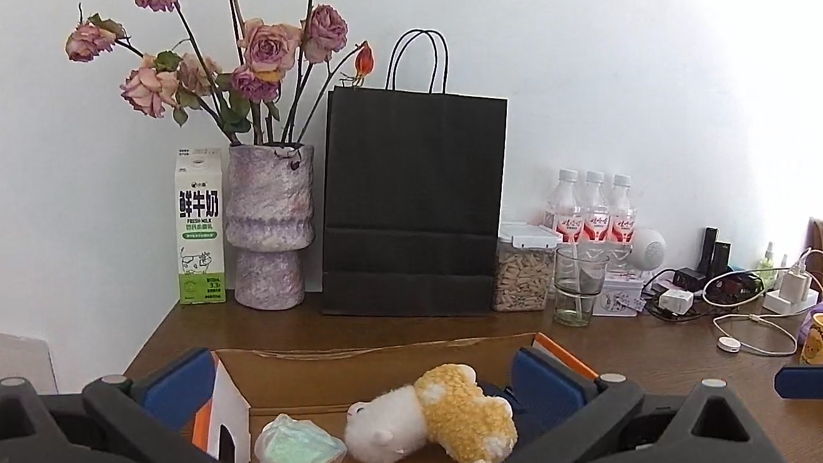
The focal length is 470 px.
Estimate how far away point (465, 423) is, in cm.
32.0
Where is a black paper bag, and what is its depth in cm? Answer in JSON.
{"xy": [414, 162], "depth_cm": 65.3}
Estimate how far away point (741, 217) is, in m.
0.83
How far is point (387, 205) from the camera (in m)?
0.66
